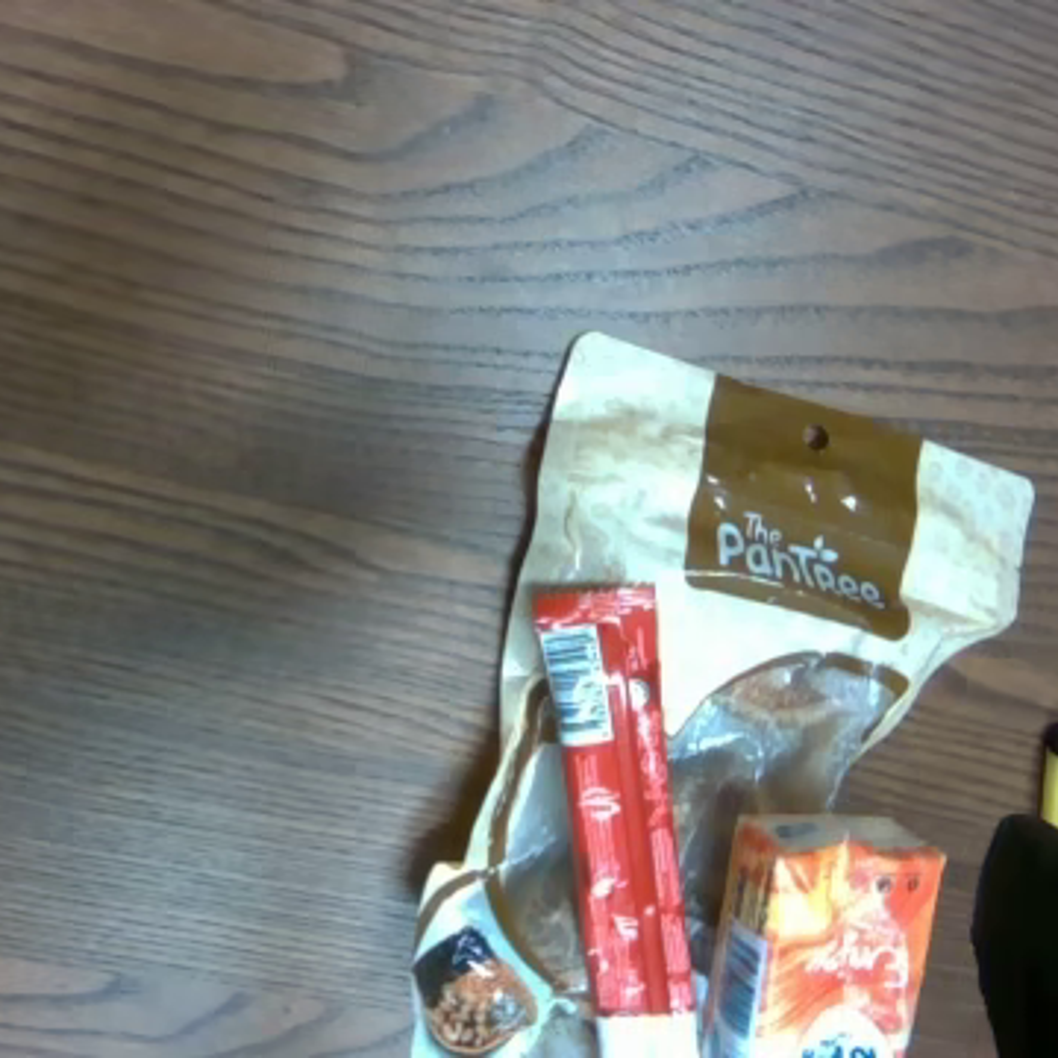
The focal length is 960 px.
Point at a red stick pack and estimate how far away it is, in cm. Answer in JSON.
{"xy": [598, 627], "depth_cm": 26.1}
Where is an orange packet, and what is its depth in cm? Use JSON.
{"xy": [833, 894], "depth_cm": 24.9}
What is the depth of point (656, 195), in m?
0.264
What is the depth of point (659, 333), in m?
0.273
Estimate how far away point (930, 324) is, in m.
0.281
